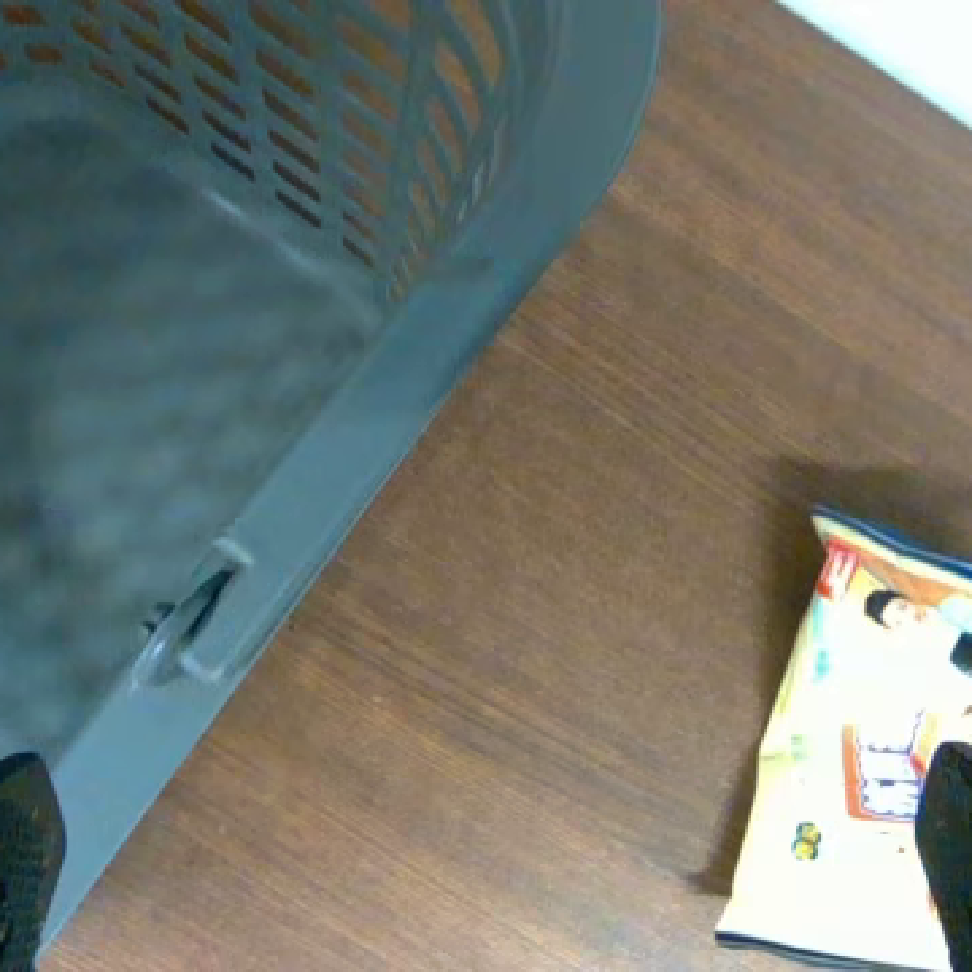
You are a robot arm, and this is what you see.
If we only count the gripper's forward direction, how far is the grey perforated basket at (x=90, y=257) from the fingertips? (Unit: inches) A rough figure will do. Tell me briefly. Answer: About 13 inches along the axis.
For the grey perforated basket, what's the left/right correction for the gripper? (Unit: inches) A rough figure will do. Tell me briefly. Answer: Probably 7 inches left.
